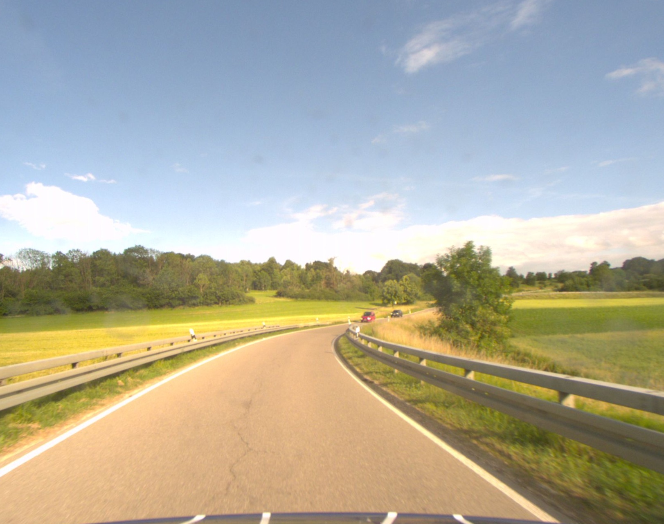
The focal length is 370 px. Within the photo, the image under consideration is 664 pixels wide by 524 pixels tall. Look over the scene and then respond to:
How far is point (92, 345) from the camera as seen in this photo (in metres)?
52.0

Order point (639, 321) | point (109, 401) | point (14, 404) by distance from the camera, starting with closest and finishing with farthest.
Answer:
point (14, 404) → point (109, 401) → point (639, 321)

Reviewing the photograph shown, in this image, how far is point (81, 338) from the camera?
6264 cm

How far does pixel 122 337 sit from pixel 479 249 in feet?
203

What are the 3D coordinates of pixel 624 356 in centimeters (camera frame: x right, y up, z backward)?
(2746, -948, -4042)

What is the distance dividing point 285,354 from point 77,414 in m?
11.7

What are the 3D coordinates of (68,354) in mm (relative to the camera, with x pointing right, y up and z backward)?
(-35202, -11833, -43175)

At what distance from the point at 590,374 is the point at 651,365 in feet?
31.8

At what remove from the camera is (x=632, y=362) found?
37.1 meters

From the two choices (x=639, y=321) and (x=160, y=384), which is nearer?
(x=160, y=384)

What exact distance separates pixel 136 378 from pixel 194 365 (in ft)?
12.1

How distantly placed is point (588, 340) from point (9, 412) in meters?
56.8

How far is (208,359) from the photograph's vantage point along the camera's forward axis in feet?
46.7

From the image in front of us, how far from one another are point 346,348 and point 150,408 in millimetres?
13756

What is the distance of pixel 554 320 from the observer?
8480 cm

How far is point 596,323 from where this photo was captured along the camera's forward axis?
3015 inches

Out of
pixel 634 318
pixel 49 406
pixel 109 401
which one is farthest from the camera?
pixel 634 318

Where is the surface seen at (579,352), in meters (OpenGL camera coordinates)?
(24.42, -9.60, -41.78)

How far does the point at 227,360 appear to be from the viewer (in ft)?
46.0

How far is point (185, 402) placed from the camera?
6.79 meters

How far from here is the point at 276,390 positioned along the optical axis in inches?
331

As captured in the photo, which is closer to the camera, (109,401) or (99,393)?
(109,401)
